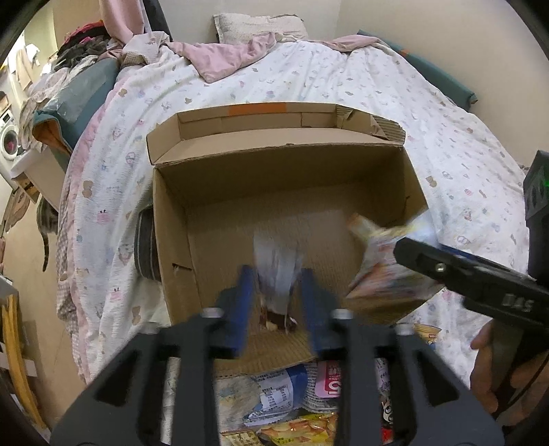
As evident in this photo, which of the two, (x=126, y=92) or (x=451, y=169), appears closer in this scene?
(x=126, y=92)

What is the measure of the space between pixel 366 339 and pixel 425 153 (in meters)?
0.511

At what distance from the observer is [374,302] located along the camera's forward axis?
0.683 feet

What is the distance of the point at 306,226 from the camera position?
0.905ft

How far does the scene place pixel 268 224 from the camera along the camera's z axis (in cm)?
26.8

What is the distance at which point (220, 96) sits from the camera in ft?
1.425

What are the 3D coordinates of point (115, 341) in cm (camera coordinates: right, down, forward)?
(-21.0, 15.9, 18.1)

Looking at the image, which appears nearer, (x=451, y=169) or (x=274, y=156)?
(x=274, y=156)

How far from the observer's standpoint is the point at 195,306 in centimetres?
19.4

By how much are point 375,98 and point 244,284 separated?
0.652m

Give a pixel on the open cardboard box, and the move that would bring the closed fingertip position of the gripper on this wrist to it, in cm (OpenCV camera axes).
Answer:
(172,240), offset (-9.5, -1.6, 4.7)

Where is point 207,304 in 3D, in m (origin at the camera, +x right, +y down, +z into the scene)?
(-0.080, 0.099, 0.224)

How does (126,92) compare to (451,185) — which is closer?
(126,92)

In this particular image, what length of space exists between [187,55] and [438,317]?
0.959 meters

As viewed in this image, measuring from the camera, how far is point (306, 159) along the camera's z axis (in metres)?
0.216

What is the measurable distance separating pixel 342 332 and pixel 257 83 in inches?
24.52

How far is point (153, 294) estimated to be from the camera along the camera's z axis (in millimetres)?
232

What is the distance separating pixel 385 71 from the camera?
0.676 metres
